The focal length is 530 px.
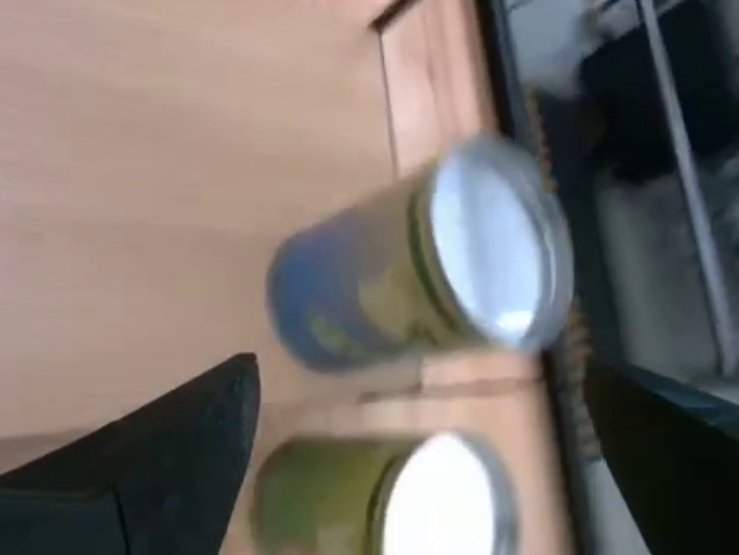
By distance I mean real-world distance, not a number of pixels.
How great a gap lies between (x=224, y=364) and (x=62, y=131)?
5.48 inches

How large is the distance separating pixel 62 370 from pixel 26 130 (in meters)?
0.083

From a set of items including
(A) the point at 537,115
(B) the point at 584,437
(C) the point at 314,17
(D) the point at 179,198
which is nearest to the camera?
(D) the point at 179,198

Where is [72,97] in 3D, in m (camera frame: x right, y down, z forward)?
(-0.108, -0.065, 0.194)

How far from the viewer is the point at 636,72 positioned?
1.990 m

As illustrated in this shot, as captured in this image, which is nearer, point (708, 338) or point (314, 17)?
point (314, 17)

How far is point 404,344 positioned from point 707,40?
2170mm

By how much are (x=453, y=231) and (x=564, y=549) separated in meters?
0.314

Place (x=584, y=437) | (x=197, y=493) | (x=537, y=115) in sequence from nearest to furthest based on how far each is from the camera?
1. (x=197, y=493)
2. (x=584, y=437)
3. (x=537, y=115)

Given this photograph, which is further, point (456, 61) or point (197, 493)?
point (456, 61)

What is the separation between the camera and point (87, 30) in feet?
0.667

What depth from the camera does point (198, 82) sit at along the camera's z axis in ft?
0.740

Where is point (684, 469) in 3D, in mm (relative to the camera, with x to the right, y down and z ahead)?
(47, 28, 76)

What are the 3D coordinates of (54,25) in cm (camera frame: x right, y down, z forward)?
(-11.6, -9.3, 19.6)

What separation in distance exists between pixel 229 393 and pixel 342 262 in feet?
0.300

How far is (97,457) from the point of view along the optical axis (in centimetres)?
6.4

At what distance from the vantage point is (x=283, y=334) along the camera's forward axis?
21.3 centimetres

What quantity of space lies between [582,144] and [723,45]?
55.3 centimetres

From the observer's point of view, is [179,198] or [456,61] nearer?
[179,198]

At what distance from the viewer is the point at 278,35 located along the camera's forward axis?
25.7cm

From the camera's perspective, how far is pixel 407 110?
361mm

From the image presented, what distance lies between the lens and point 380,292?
0.526 feet

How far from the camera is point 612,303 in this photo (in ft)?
6.482
